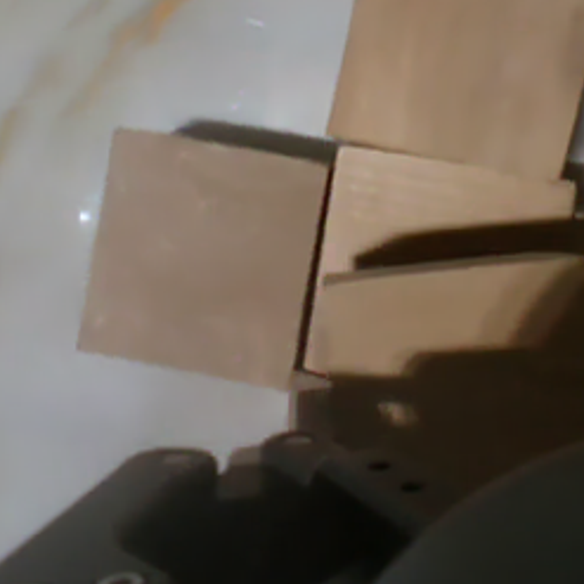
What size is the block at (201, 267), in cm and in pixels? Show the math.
True size ~ 5.8 cm
Opposite edges: (184, 366), (223, 145)
Apparent size = sqrt((223 - 184)**2 + (366 - 145)**2) = 224 px
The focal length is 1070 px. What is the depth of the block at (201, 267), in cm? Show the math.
Distance from the camera = focal length * true size / apparent size = 1070 * 5.8 / 224 = 27.7 cm
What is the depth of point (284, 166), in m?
0.271
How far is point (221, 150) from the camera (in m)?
0.273
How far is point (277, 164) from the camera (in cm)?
27.2
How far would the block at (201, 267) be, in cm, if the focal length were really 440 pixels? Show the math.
Distance from the camera = focal length * true size / apparent size = 440 * 5.8 / 224 = 11.4 cm
